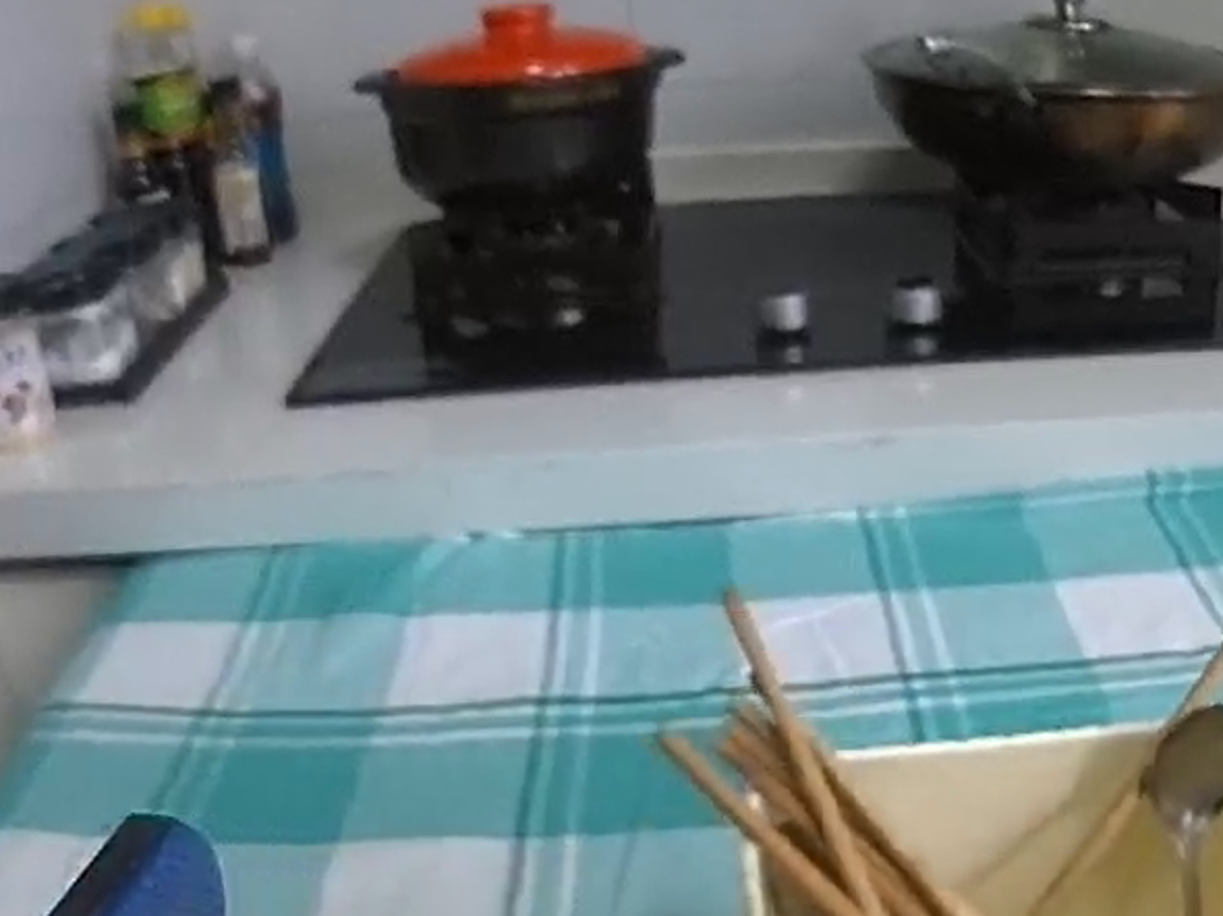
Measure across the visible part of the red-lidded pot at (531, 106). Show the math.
Actual size ≈ 19.4 cm
Edges: (389, 115), (653, 89)
Size in pixels = √((653 - 389)² + (115 - 89)²) = 265 px
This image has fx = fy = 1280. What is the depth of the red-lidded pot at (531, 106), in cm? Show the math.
Distance from the camera = focal length · actual size / size in pixels = 1280 · 19.4 / 265 = 93.7 cm
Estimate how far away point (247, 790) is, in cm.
54.2
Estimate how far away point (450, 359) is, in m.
0.842
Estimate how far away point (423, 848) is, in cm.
50.8
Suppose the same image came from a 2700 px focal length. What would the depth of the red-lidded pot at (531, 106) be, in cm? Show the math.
Distance from the camera = focal length · actual size / size in pixels = 2700 · 19.4 / 265 = 197.7 cm
